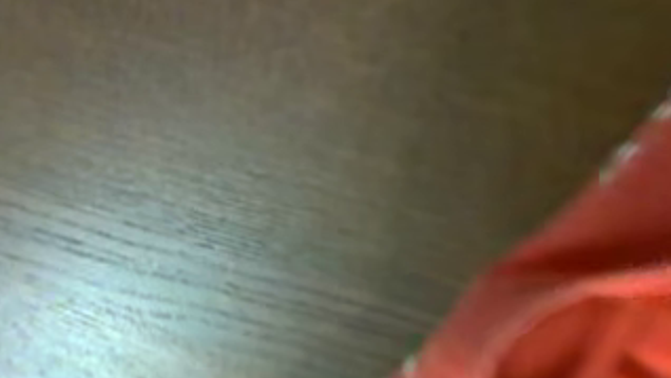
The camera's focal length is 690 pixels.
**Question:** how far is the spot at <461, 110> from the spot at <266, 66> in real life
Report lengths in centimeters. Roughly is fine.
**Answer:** approximately 6 centimeters

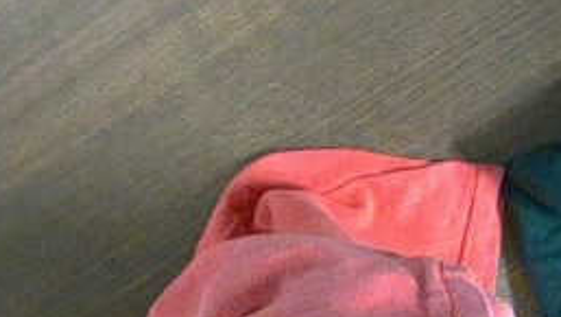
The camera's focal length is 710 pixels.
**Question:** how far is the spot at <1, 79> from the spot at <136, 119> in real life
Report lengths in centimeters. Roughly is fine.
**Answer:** approximately 10 centimeters

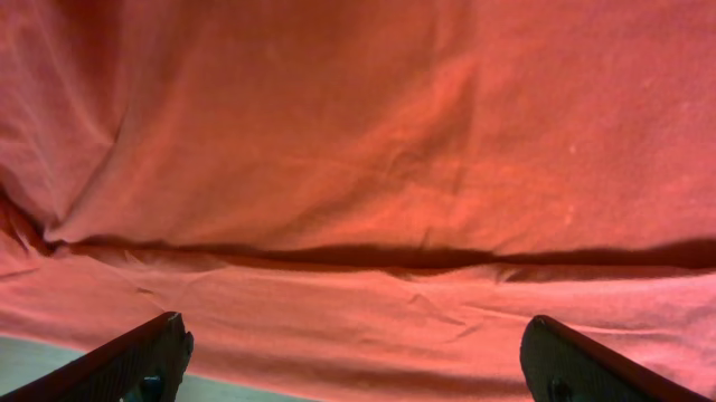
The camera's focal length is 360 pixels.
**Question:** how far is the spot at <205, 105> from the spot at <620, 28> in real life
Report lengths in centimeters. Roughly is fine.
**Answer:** approximately 19 centimeters

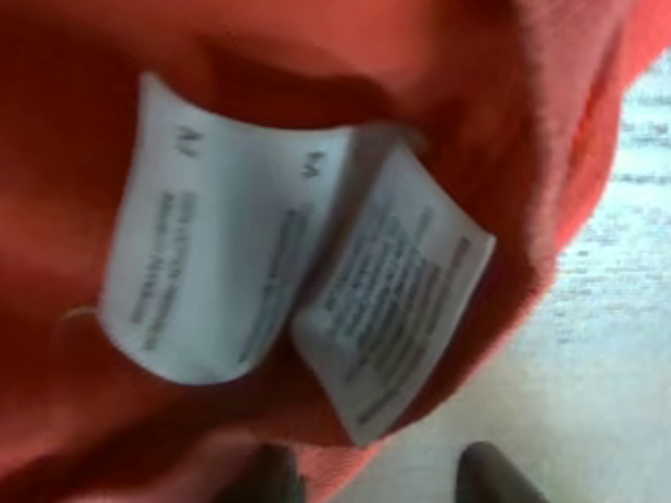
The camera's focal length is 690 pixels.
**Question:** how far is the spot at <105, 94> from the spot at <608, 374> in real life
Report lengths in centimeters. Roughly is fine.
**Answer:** approximately 16 centimeters

